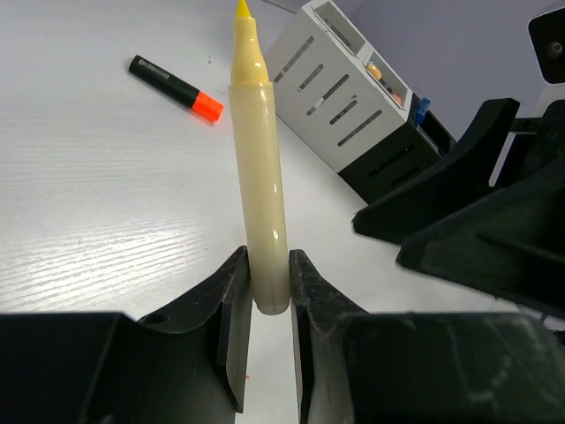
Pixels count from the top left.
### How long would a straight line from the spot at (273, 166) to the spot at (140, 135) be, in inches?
Just about 10.1 inches.

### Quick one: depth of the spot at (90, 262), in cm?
It's about 25.0 centimetres away.

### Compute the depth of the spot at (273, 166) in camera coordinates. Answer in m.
I'd estimate 0.118 metres.

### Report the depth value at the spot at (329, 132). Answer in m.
Roughly 0.487 metres from the viewpoint.

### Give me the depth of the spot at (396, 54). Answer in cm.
Roughly 81.2 centimetres.

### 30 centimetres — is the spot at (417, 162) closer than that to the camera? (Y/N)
N.

